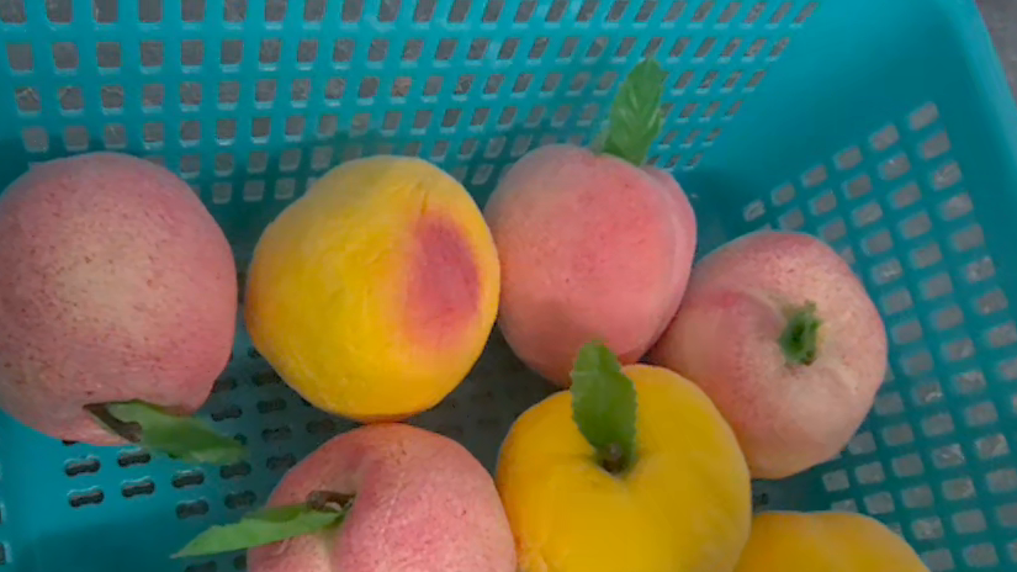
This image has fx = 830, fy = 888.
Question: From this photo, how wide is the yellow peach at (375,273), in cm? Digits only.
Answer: 7.1

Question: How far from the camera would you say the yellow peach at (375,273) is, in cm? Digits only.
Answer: 22.0

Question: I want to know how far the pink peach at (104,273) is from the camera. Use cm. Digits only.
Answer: 19.7

